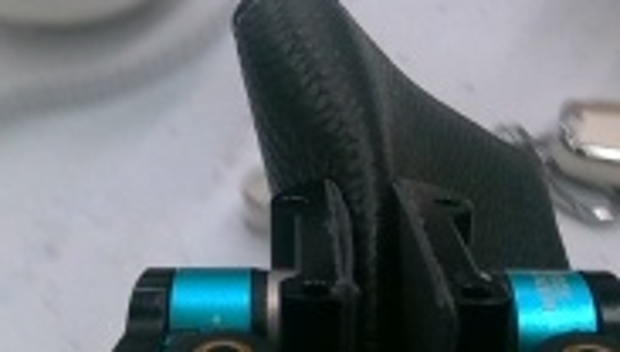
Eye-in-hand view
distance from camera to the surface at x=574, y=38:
0.347 metres
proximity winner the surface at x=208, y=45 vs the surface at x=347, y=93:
the surface at x=347, y=93
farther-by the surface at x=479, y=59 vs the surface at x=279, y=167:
0.207 metres
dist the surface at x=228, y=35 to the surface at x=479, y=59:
0.114 metres
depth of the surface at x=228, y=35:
0.343 metres
